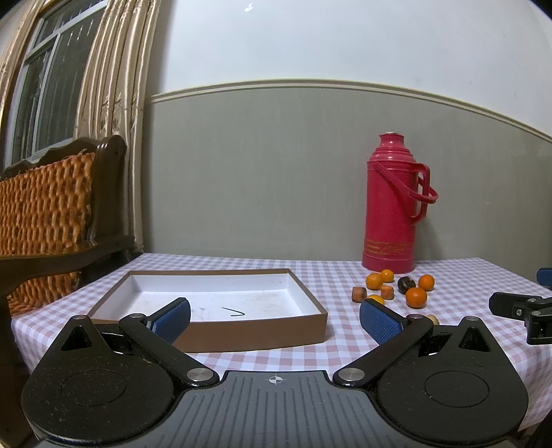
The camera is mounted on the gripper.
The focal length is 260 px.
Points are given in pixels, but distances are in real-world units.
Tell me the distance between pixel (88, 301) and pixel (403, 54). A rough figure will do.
116 cm

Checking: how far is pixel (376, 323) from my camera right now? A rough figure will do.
12 cm

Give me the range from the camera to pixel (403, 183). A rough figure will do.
53 cm

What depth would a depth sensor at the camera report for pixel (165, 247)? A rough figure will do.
83 cm

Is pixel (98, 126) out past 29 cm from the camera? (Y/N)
Y

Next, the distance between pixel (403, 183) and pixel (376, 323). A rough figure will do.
51 cm

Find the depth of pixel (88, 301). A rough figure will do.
39 cm

